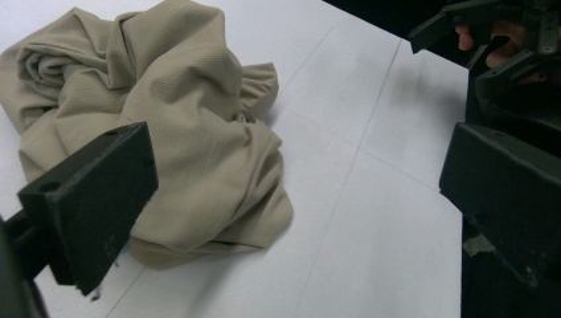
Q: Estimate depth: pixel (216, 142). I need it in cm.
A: About 15.2 cm.
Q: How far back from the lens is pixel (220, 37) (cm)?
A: About 15.7 cm.
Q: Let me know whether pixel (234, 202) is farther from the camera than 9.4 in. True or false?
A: False.
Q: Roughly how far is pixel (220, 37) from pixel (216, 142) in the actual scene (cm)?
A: About 5.8 cm.
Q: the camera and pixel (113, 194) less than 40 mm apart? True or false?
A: False.
